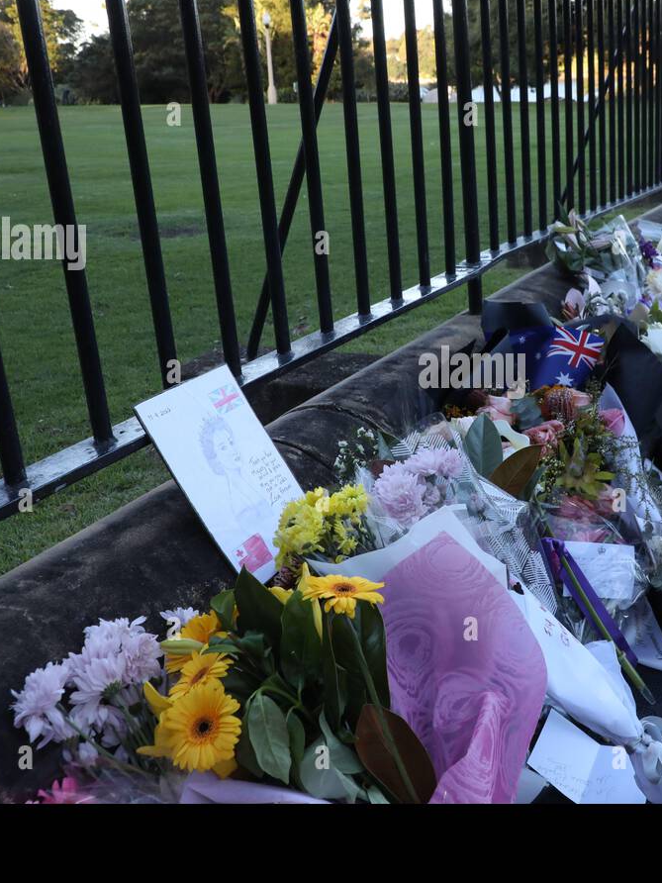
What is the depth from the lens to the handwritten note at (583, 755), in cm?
198.2
